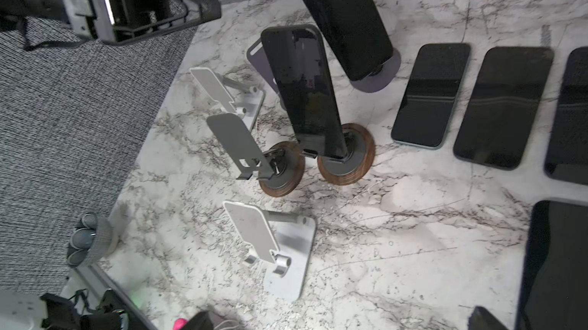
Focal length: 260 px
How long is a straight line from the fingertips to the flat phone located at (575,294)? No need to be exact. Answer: 27 cm
